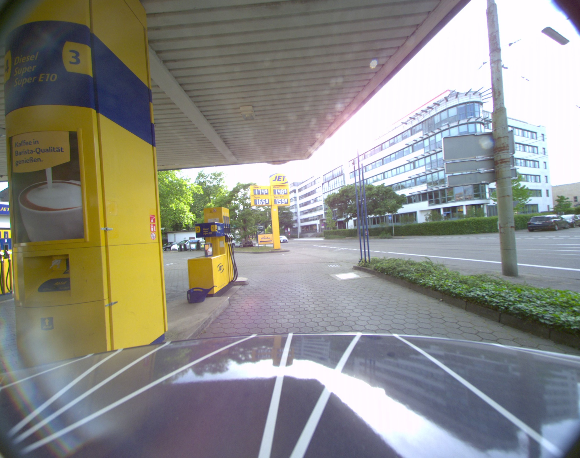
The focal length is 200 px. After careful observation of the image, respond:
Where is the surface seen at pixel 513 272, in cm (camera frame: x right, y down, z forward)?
(789, 147, 721)

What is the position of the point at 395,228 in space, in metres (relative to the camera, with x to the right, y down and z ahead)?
(16.58, -0.45, 32.37)

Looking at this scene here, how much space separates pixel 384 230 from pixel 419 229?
249 inches

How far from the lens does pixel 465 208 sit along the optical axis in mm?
31143

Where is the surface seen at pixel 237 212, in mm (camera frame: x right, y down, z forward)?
(-7151, -2454, 27021)

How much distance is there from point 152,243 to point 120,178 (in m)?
0.83

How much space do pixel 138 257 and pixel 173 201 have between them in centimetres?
3722

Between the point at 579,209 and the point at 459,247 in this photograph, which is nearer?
the point at 459,247

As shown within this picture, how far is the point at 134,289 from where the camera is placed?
7.66ft

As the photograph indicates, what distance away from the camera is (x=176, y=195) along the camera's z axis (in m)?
37.3

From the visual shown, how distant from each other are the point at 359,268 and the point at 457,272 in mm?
3457

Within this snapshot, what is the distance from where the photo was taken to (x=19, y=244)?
1743 mm

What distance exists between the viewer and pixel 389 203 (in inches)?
1172

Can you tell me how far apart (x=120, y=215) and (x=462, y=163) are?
27.6ft

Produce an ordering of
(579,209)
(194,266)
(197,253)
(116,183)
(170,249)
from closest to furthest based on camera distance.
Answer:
1. (116,183)
2. (194,266)
3. (197,253)
4. (170,249)
5. (579,209)

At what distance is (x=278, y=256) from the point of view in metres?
17.3

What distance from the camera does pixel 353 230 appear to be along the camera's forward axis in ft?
138

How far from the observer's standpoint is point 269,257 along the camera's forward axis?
17.0 meters

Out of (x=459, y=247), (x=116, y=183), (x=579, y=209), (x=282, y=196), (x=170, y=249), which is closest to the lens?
(x=116, y=183)

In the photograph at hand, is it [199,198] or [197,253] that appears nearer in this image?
[197,253]

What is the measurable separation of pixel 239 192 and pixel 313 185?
1931 inches

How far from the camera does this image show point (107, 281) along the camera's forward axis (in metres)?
2.01
